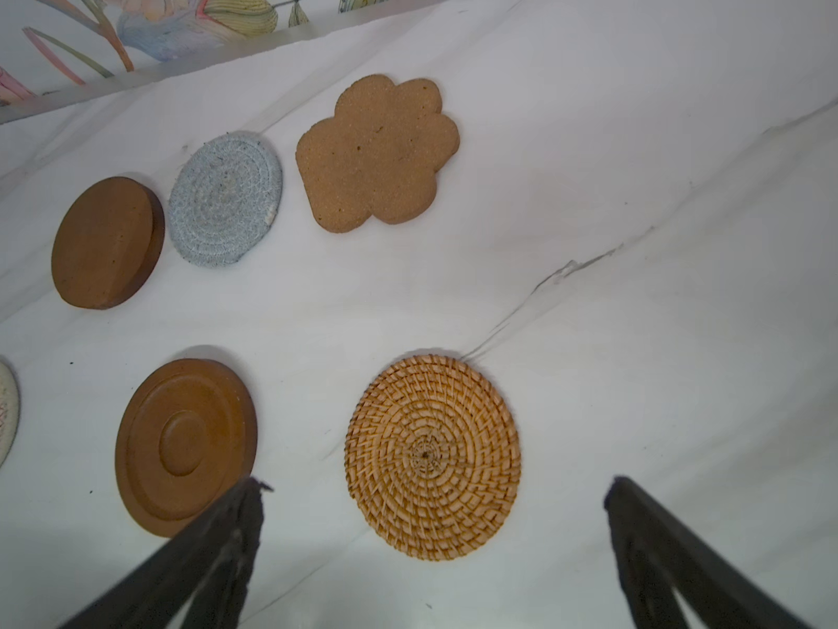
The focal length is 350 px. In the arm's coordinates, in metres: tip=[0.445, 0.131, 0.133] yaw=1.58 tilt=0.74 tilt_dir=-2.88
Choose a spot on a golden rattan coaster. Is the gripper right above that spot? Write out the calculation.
Golden rattan coaster: at (431, 437)
Going straight down, the gripper lands at: (477, 446)
Offset right in the image ≈ -0.028 m
Offset up in the image ≈ 0.003 m
Image right, in the arm's axes = (cos(yaw), sin(yaw)) = (cos(1.58), sin(1.58)) = (-0.009, 1.000)
Image up, in the arm's axes = (-sin(yaw), cos(yaw)) = (-1.000, -0.009)
Move = offset right × image right + offset up × image up = -0.028 × (-0.009, 1.000) + 0.003 × (-1.000, -0.009) = (-0.003, -0.028) m
Goal = tip + move = (0.445, 0.131) + (-0.003, -0.028) = (0.442, 0.103) m
Distance to move = √((-0.003)² + (-0.028)²) = 0.028 m
Lined up (within 0.02 m)? 0.028 ≥ 0.02, so no
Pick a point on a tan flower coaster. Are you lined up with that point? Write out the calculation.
Tan flower coaster: at (372, 155)
Going straight down, the gripper lands at: (477, 446)
Offset right in the image ≈ -0.072 m
Offset up in the image ≈ 0.184 m
Image right, in the arm's axes = (cos(yaw), sin(yaw)) = (cos(1.58), sin(1.58)) = (-0.009, 1.000)
Image up, in the arm's axes = (-sin(yaw), cos(yaw)) = (-1.000, -0.009)
Move = offset right × image right + offset up × image up = -0.072 × (-0.009, 1.000) + 0.184 × (-1.000, -0.009) = (-0.183, -0.074) m
Goal = tip + move = (0.445, 0.131) + (-0.183, -0.074) = (0.262, 0.057) m
Distance to move = √((-0.183)² + (-0.074)²) = 0.197 m
Lined up (within 0.02 m)? 0.197 ≥ 0.02, so no
